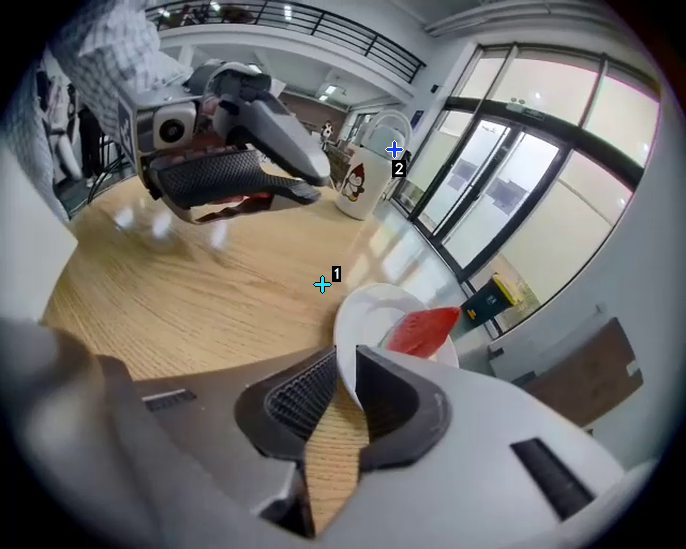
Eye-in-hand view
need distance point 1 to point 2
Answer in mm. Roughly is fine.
The distance is about 251 mm.
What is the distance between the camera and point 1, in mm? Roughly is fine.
158 mm.
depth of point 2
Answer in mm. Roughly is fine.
I'd estimate 229 mm.
